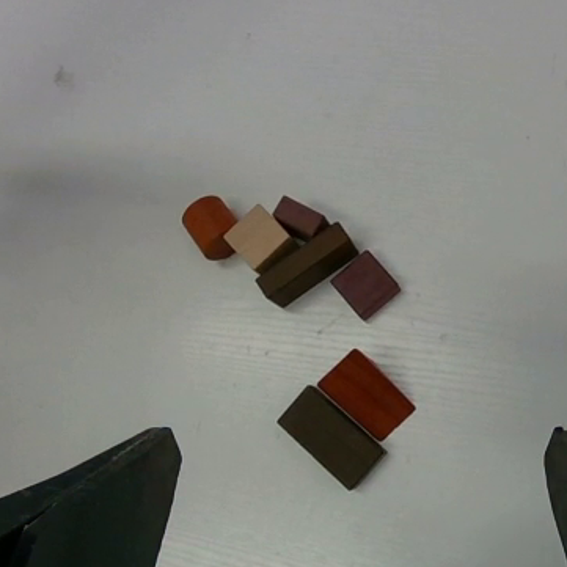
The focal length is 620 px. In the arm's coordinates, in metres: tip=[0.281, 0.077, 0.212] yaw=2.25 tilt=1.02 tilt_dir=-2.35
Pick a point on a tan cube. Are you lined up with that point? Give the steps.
Tan cube: pixel (259, 239)
Where the gripper would land if it went straight down: (428, 448)
Error right in the picture ≈ -0.093 m
Error up in the picture ≈ 0.120 m
Picture right, in the arm's axes = (cos(yaw), sin(yaw)) = (cos(2.25), sin(2.25)) = (-0.628, 0.778)
Picture up, in the arm's axes = (-sin(yaw), cos(yaw)) = (-0.778, -0.628)
Move = error right × picture right + error up × picture up = -0.093 × (-0.628, 0.778) + 0.120 × (-0.778, -0.628) = (-0.035, -0.148) m
New position = tip + move = (0.281, 0.077) + (-0.035, -0.148) = (0.246, -0.071) m
Length of the move = √((-0.035)² + (-0.148)²) = 0.152 m
Lined up (within 0.02 m)? 0.152 ≥ 0.02, so no
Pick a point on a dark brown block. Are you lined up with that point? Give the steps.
Dark brown block: pixel (325, 432)
Where the gripper would land if it went straight down: (428, 448)
Error right in the picture ≈ -0.057 m
Error up in the picture ≈ 0.009 m
Picture right, in the arm's axes = (cos(yaw), sin(yaw)) = (cos(2.25), sin(2.25)) = (-0.628, 0.778)
Picture up, in the arm's axes = (-sin(yaw), cos(yaw)) = (-0.778, -0.628)
Move = error right × picture right + error up × picture up = -0.057 × (-0.628, 0.778) + 0.009 × (-0.778, -0.628) = (0.029, -0.050) m
New position = tip + move = (0.281, 0.077) + (0.029, -0.050) = (0.310, 0.027) m
Length of the move = √(0.029² + (-0.050)²) = 0.058 m
Lined up (within 0.02 m)? 0.058 ≥ 0.02, so no
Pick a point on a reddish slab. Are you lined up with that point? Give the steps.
Reddish slab: pixel (357, 385)
Where the gripper would land if it went straight down: (428, 448)
Error right in the picture ≈ -0.036 m
Error up in the picture ≈ 0.035 m
Picture right, in the arm's axes = (cos(yaw), sin(yaw)) = (cos(2.25), sin(2.25)) = (-0.628, 0.778)
Picture up, in the arm's axes = (-sin(yaw), cos(yaw)) = (-0.778, -0.628)
Move = error right × picture right + error up × picture up = -0.036 × (-0.628, 0.778) + 0.035 × (-0.778, -0.628) = (-0.005, -0.050) m
New position = tip + move = (0.281, 0.077) + (-0.005, -0.050) = (0.276, 0.027) m
Length of the move = √((-0.005)² + (-0.050)²) = 0.050 m
Lined up (within 0.02 m)? 0.050 ≥ 0.02, so no
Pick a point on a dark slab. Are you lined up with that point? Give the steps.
Dark slab: pixel (294, 215)
Where the gripper would land if it went straight down: (428, 448)
Error right in the picture ≈ -0.072 m
Error up in the picture ≈ 0.133 m
Picture right, in the arm's axes = (cos(yaw), sin(yaw)) = (cos(2.25), sin(2.25)) = (-0.628, 0.778)
Picture up, in the arm's axes = (-sin(yaw), cos(yaw)) = (-0.778, -0.628)
Move = error right × picture right + error up × picture up = -0.072 × (-0.628, 0.778) + 0.133 × (-0.778, -0.628) = (-0.058, -0.140) m
New position = tip + move = (0.281, 0.077) + (-0.058, -0.140) = (0.223, -0.063) m
Length of the move = √((-0.058)² + (-0.140)²) = 0.152 m
Lined up (within 0.02 m)? 0.152 ≥ 0.02, so no
